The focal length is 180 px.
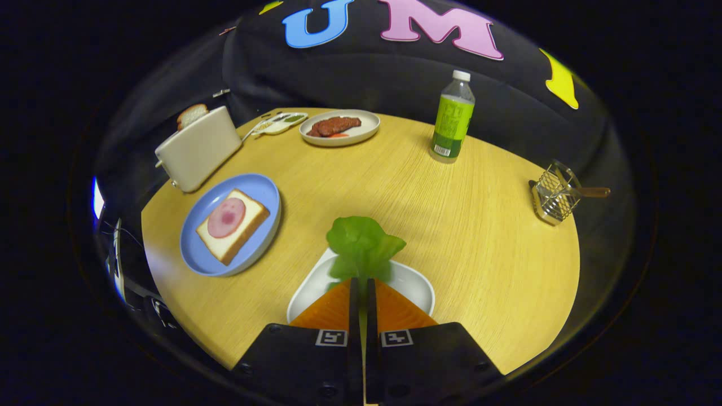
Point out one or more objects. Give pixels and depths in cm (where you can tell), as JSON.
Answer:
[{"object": "bread", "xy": [244, 234], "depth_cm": 21.6}, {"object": "greens", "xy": [363, 244]}, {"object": "white tray", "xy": [415, 287], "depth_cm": 17.1}, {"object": "toaster", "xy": [198, 148]}, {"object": "blue plate", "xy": [201, 257]}]

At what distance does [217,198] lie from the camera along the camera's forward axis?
27.0 centimetres

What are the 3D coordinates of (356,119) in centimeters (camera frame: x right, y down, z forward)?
(-2.6, -27.6, 43.5)

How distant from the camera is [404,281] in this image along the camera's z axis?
179 millimetres

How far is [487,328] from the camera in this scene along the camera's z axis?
125 millimetres

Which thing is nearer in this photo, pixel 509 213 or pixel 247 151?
pixel 509 213

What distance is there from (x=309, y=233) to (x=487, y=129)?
1.825 feet

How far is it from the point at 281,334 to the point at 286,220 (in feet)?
0.730

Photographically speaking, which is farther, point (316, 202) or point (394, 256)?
point (316, 202)

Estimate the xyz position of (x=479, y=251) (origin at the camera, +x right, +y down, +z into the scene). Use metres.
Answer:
(0.140, 0.058, 0.192)

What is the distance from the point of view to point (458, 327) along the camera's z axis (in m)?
0.062

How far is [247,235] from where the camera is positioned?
220 millimetres

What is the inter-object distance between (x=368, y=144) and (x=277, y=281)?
0.356m

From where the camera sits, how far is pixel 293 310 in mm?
157

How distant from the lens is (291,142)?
424mm

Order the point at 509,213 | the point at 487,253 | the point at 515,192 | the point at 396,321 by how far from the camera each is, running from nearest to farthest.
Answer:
the point at 396,321, the point at 487,253, the point at 509,213, the point at 515,192

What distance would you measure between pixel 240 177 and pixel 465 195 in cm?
38.7

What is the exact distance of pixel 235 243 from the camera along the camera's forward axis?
0.204 m
